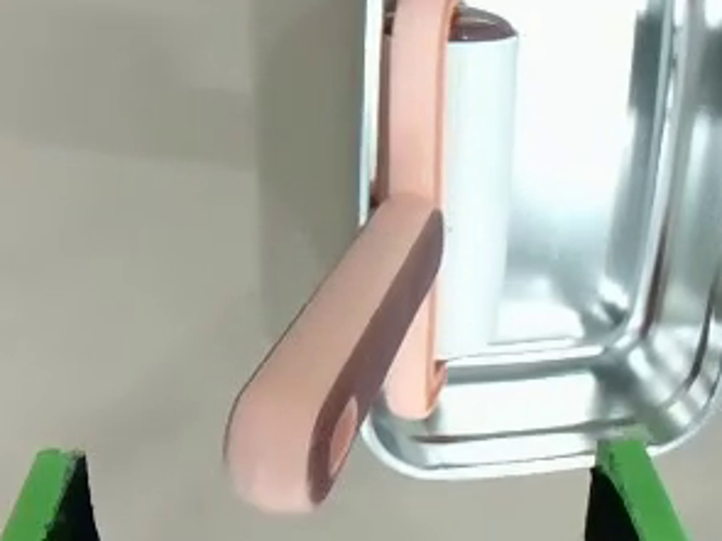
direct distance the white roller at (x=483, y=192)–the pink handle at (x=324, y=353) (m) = 0.106
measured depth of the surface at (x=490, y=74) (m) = 0.238
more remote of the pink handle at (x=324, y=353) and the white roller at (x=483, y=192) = white roller
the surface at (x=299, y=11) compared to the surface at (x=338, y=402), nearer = surface at (x=338, y=402)
